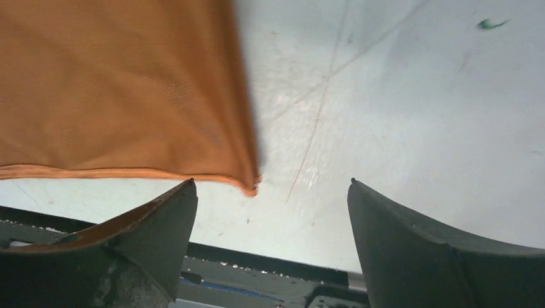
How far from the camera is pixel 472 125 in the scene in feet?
0.55

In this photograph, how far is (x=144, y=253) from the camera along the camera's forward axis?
8.8cm

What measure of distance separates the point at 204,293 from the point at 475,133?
0.35m

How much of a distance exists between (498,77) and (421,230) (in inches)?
4.66

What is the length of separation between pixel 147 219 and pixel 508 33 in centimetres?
18.0

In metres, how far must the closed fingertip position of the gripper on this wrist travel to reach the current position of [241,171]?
0.06

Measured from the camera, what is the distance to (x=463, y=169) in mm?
190

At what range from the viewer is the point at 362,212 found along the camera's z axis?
0.412 feet

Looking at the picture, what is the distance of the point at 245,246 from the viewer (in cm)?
28.5

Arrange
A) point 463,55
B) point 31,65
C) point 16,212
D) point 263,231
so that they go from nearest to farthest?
point 463,55
point 31,65
point 263,231
point 16,212

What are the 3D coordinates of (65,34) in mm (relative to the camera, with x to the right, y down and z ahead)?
(-117, -67, 154)

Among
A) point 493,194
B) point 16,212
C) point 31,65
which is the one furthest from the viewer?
point 16,212

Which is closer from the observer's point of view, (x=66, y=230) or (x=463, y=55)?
(x=463, y=55)

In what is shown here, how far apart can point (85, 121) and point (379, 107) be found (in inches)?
7.86

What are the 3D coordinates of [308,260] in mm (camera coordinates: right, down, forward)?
(36, 112, 290)

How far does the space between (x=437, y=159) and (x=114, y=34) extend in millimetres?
214

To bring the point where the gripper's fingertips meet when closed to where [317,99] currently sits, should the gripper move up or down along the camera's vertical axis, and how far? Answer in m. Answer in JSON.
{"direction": "up", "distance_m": 0.050}

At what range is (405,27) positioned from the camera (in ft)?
0.45

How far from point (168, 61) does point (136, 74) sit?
0.080 feet

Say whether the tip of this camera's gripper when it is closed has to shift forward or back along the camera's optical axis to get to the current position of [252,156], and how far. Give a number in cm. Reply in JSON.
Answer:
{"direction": "forward", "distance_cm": 5.0}

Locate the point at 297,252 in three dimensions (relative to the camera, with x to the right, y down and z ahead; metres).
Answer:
(0.023, 0.100, 0.281)

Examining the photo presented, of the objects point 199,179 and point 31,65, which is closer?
point 31,65

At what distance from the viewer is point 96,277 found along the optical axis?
2.55 inches

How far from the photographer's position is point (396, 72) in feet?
0.50

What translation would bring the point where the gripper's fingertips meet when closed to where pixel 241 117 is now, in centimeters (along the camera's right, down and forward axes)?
(-1.9, -4.0, 2.8)

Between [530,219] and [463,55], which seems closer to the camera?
[463,55]

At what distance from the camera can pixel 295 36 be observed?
146 mm
